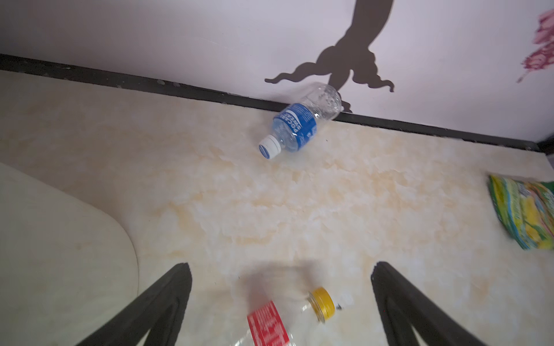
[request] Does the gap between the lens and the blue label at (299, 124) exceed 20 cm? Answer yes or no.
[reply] yes
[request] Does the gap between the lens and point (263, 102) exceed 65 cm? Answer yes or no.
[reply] no
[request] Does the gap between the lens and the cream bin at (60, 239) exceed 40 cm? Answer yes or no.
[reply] no
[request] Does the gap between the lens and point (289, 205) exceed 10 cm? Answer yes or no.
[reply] yes
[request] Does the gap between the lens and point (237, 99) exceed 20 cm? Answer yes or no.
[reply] yes
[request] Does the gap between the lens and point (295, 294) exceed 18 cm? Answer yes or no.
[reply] yes
